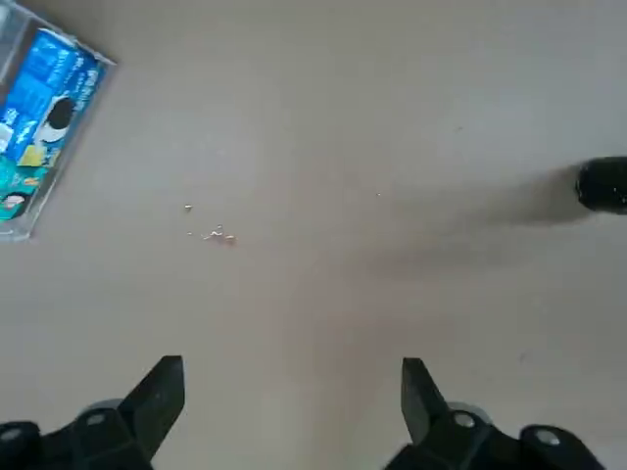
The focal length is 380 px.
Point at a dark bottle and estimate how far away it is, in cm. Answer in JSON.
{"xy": [602, 180], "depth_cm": 54.5}
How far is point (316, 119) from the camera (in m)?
0.58
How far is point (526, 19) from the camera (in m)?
0.56
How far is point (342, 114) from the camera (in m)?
0.58
